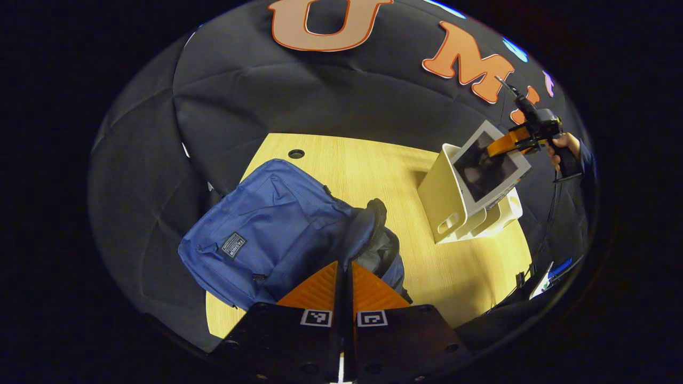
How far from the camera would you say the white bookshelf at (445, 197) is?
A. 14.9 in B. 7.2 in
A. 14.9 in
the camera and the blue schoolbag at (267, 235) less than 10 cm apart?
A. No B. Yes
A. No
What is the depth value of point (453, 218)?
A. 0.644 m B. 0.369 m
B. 0.369 m
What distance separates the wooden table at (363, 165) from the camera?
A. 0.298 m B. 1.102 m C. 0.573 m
C. 0.573 m
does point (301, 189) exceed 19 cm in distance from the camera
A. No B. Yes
B. Yes
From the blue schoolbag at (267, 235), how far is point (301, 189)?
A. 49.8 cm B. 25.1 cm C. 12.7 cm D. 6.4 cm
C. 12.7 cm
